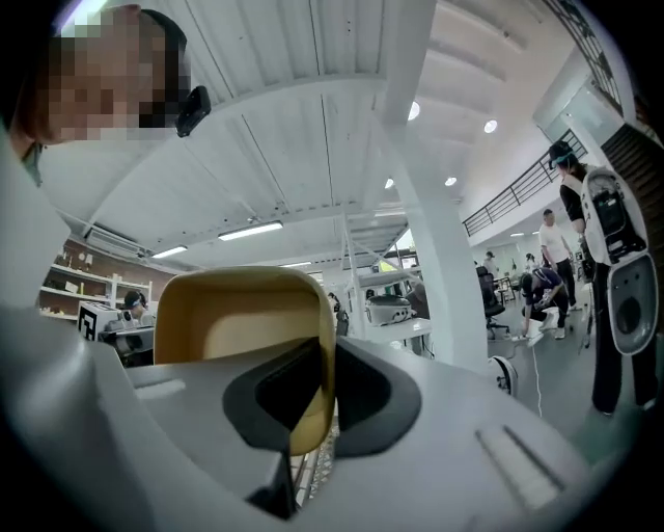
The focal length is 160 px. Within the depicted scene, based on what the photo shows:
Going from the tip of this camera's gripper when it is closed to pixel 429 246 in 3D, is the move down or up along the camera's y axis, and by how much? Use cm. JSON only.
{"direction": "up", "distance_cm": 15.2}

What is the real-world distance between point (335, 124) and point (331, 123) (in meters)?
0.046

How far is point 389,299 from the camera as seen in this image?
54.32 inches

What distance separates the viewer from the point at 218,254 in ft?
13.570

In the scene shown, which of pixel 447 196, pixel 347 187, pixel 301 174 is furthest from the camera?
pixel 347 187

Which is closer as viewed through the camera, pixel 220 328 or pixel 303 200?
pixel 220 328

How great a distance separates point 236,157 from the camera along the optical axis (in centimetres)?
146.1

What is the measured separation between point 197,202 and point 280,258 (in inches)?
126.63

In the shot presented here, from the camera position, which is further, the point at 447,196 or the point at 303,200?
the point at 303,200

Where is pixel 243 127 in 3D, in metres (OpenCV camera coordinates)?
(-0.824, -1.338, 1.142)

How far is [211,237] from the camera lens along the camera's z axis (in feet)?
9.336

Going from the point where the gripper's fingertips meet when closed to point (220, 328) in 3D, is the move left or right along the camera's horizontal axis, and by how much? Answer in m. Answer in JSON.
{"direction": "left", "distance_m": 0.103}

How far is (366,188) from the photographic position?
84.27 inches

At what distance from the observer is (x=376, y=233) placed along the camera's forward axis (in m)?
1.485

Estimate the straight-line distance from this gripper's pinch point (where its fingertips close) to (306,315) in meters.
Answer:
0.031

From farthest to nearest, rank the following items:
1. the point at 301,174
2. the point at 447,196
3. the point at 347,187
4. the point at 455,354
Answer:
1. the point at 347,187
2. the point at 301,174
3. the point at 447,196
4. the point at 455,354

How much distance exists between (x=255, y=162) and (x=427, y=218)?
6.276 feet

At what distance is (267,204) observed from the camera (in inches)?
95.87

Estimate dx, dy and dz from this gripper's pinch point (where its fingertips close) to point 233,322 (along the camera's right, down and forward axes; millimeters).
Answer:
(-86, 6, 32)

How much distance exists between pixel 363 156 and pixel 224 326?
220.9 centimetres

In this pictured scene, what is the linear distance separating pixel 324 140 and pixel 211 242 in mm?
3570

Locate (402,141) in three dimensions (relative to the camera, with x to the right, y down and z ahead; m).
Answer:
(0.586, -0.950, 0.977)

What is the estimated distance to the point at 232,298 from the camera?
0.460ft

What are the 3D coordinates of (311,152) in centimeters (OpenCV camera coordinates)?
(-17.9, -129.9, 160.6)

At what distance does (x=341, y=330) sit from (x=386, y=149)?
92.54 inches

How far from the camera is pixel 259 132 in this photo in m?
1.247

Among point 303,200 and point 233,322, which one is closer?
point 233,322
